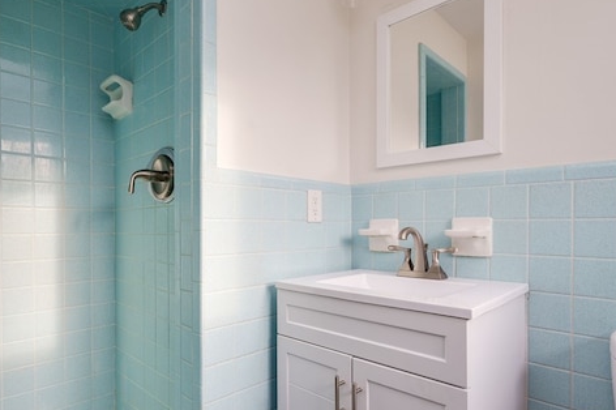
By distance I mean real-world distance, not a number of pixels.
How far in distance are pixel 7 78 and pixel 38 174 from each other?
1.41ft

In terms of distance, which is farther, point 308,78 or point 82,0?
point 82,0

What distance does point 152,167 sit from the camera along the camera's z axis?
1479 mm

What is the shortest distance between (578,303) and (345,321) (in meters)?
0.66

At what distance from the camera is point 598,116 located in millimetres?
1026

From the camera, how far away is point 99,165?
1.85 metres

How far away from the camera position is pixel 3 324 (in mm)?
1504

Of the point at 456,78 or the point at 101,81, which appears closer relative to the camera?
the point at 456,78

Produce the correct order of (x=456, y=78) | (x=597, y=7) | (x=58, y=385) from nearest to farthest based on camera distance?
(x=597, y=7), (x=456, y=78), (x=58, y=385)

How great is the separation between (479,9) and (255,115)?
83cm

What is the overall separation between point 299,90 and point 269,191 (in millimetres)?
433

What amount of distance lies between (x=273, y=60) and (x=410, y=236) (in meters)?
0.83

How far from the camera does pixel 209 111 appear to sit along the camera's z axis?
109 cm

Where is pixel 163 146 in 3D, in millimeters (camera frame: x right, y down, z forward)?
(-641, -255, 1573)

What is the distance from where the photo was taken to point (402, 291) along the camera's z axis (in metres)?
1.26

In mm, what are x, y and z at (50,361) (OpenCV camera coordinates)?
(-1225, 741, 1627)

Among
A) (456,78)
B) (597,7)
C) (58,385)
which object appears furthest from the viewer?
(58,385)

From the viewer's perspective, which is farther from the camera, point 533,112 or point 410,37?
point 410,37

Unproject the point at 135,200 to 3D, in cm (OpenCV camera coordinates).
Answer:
(-86, -2, 175)

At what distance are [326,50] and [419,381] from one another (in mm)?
1284

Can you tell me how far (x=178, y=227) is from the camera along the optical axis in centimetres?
113

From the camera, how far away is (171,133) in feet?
5.12

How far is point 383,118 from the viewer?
4.87 ft
